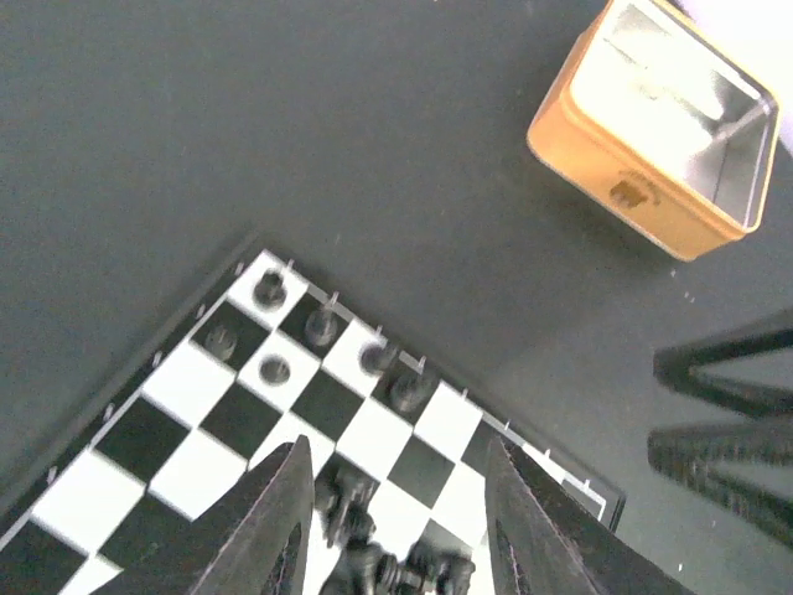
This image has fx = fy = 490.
How far forward of the tool tip is the black pawn located at (268, 291), along the tool axis? A rough figure will do.
Answer: 17 centimetres
I want to know the distance between the gripper fingertips and the black chessman located at (411, 389). A rough figure will do.
Answer: 18 centimetres
Is the gripper lined up with the black pawn located at (268, 291) to within 4 centimetres?
Answer: no
